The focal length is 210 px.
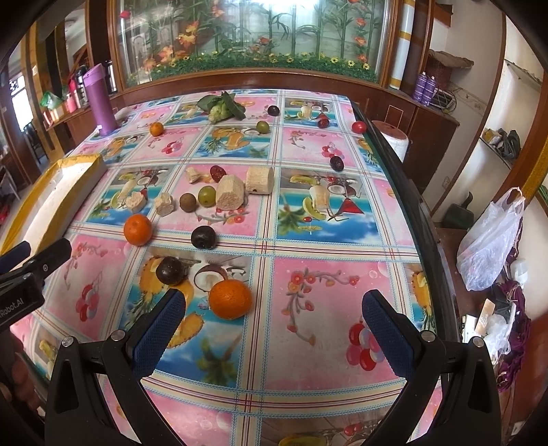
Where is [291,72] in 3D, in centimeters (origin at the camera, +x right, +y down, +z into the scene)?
(10.8, -89.3, 96.0)

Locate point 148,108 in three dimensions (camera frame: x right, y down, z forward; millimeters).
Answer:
(-375, -364, 482)

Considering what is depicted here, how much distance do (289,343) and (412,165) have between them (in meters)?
1.504

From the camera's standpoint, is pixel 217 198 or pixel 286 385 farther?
pixel 217 198

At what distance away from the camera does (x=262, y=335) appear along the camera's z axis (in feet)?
0.519

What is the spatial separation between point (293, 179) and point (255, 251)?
12.5 cm

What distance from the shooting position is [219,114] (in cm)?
38.4

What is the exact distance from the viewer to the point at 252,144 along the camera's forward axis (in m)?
0.343

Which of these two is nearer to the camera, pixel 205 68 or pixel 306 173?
pixel 306 173

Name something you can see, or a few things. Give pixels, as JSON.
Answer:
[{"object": "plastic bag", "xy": [490, 240]}]

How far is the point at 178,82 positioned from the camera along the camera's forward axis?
99.1cm

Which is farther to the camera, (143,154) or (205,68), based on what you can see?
(205,68)

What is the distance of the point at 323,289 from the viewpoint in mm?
186

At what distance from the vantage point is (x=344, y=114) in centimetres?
43.8

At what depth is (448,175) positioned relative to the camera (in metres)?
1.065

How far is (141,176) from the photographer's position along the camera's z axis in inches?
11.20

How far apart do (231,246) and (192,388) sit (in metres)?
0.142

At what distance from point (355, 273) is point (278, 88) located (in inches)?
48.56
